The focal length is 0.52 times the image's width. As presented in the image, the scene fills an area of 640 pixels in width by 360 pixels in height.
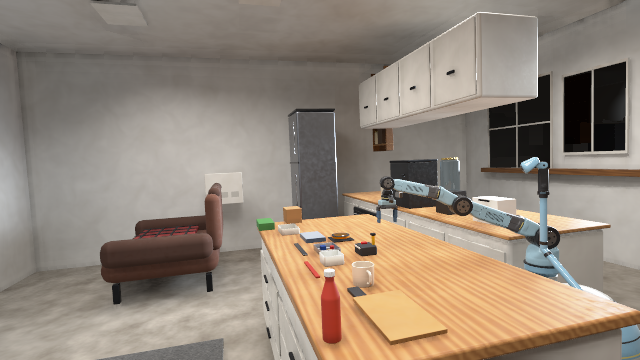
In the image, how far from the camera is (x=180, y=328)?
10.297 ft

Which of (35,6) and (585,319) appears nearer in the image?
(585,319)

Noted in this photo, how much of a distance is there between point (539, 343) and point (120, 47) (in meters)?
5.831

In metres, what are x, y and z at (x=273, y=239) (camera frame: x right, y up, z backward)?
(-0.338, -0.432, -2.478)

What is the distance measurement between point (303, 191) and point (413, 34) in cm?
280.5

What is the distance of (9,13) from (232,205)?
3629 millimetres

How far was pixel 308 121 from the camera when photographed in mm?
5175

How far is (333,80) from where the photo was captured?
620.0cm

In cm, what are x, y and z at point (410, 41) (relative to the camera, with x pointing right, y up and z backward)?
(139.0, 212.7, -523.7)

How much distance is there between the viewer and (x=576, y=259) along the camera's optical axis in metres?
2.502

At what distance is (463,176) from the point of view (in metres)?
7.013

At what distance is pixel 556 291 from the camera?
1.354 meters

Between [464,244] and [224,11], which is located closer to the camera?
[464,244]

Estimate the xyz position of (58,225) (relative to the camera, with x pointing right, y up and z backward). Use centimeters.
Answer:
(-396.9, -69.1, -517.4)

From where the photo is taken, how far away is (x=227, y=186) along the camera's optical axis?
5.487 metres

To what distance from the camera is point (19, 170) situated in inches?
191.27

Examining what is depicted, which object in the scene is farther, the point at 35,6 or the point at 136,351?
the point at 35,6

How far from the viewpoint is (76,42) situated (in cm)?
469.3

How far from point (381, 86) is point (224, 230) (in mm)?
3476

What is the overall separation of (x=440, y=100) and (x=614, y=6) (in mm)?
2995

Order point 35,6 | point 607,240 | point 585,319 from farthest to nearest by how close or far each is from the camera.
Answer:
point 607,240 → point 35,6 → point 585,319

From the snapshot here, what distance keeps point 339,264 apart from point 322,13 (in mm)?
3362

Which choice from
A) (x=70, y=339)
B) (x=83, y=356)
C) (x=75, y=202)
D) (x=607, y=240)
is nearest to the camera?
(x=83, y=356)
